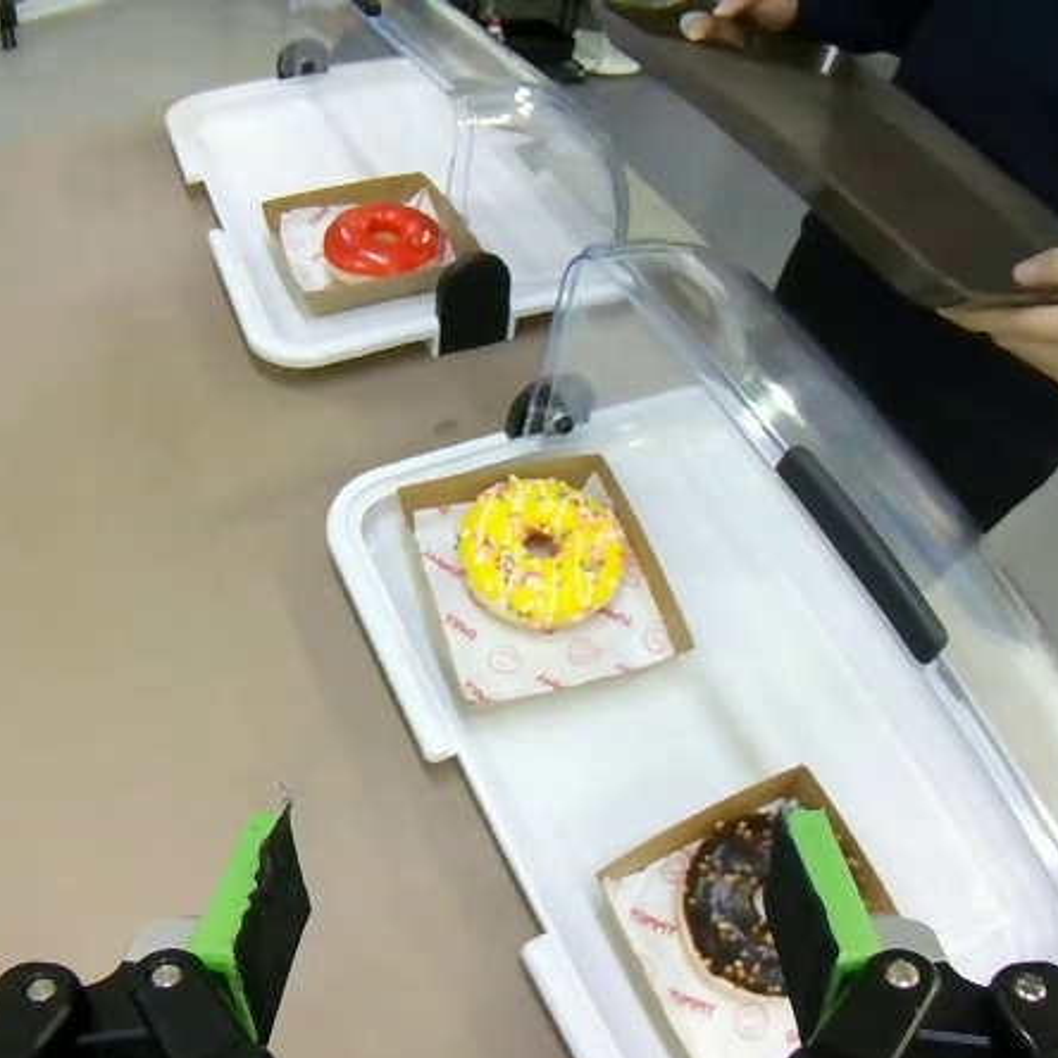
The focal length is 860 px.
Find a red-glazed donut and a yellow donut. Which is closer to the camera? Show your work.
Red-glazed donut: pixel (380, 239), depth ≈ 61.2 cm
Yellow donut: pixel (544, 549), depth ≈ 47.9 cm
Compare the depths: 47.9 < 61.2
Answer: yellow donut
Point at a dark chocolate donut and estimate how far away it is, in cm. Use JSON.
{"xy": [730, 870], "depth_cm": 38.2}
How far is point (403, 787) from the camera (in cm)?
42.8
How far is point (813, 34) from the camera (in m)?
0.53
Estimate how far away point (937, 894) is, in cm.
41.8
